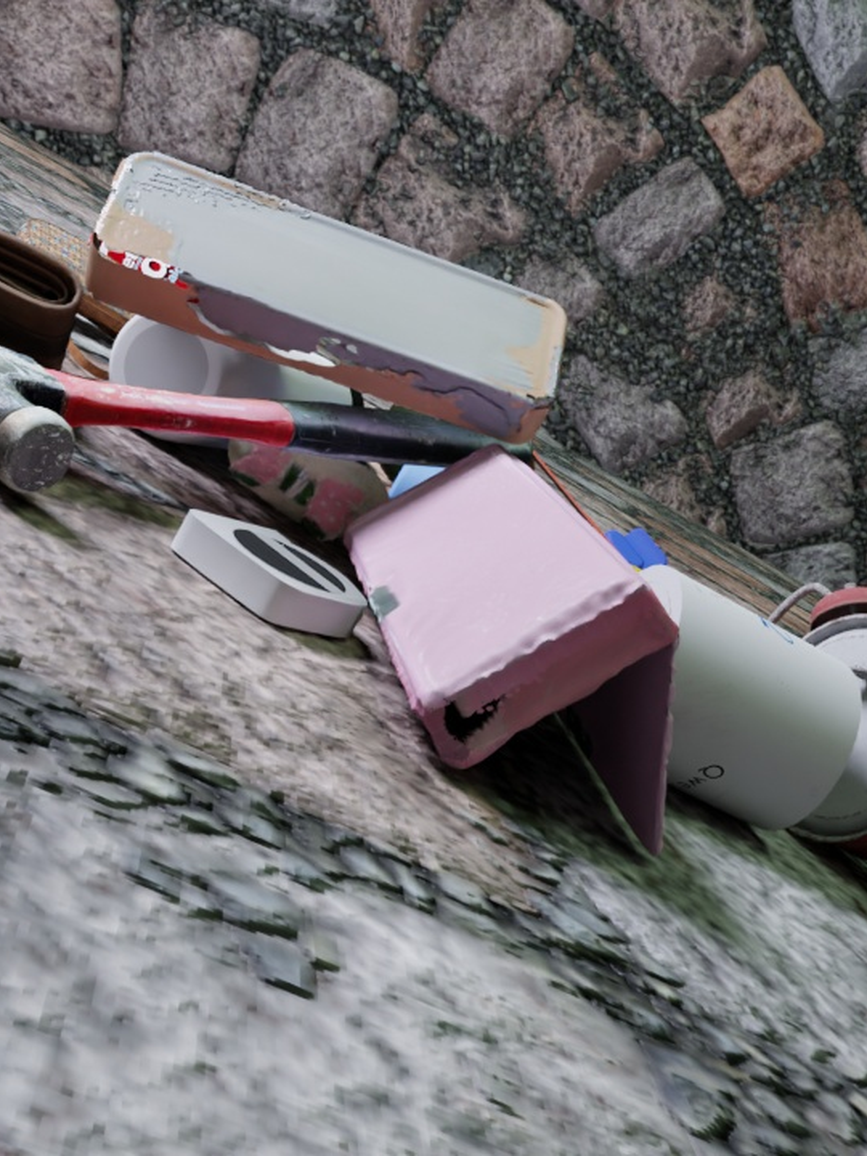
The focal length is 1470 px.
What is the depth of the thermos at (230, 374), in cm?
82.2
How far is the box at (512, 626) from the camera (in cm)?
59.4
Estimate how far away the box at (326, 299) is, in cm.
70.1
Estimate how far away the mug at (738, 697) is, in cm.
65.4
